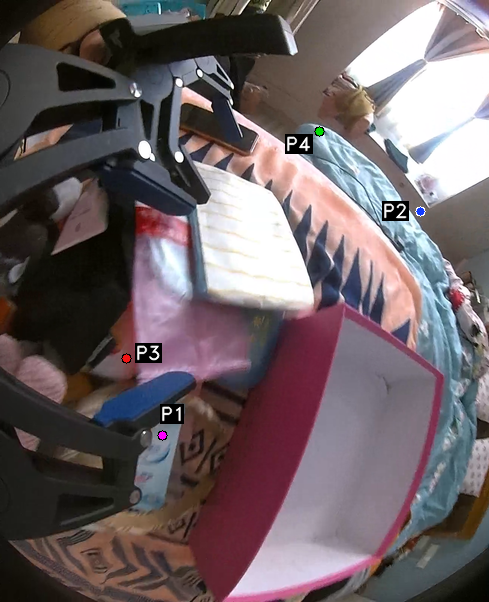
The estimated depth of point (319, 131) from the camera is 74.1 cm.
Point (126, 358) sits 11.6 cm from the camera.
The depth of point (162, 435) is 14.7 cm.
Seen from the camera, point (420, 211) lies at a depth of 176.4 cm.
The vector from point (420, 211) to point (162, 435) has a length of 254.3 cm.
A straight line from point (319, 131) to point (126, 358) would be 98.5 cm long.
